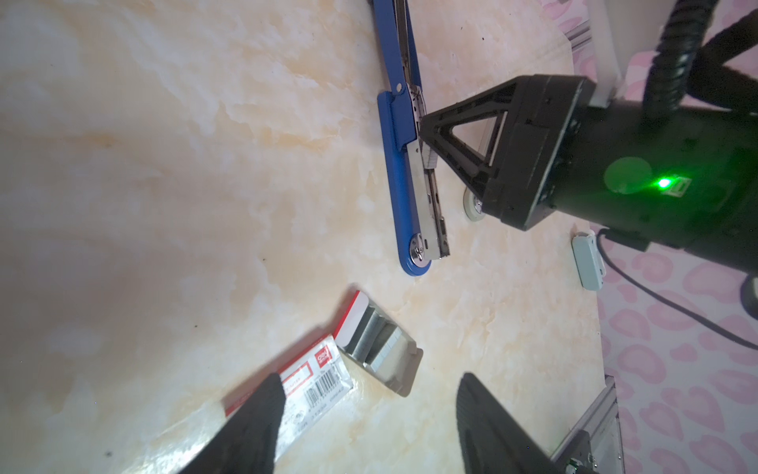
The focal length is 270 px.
Operator: Advance the TCP 4 cm along its approach direction: would it remain short of the tray at <380, 348>?
A. No
B. Yes
Robot: B.
Operator: What's the sideways correction so the jaws line up with the tray at <380, 348>? Round it.
Robot: Right by 1 cm.
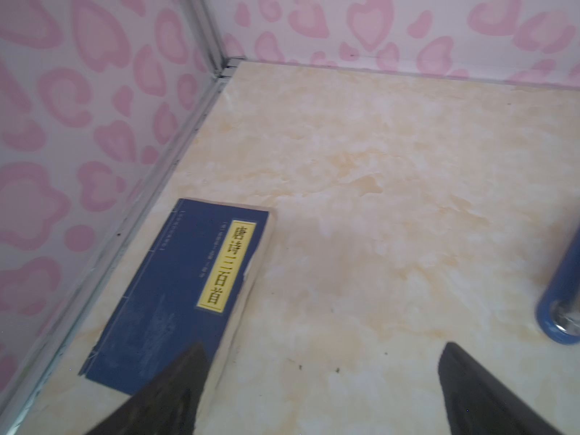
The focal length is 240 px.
Operator: Advance the TCP 9 cm along its approach direction: would it remain short of the dark blue book at <163, 294>?
A. Yes
B. No
Robot: A.
Operator: What's the sideways correction so the jaws line up with the dark blue book at <163, 294>?
A. right by 16 cm
B. left by 16 cm
Robot: B.
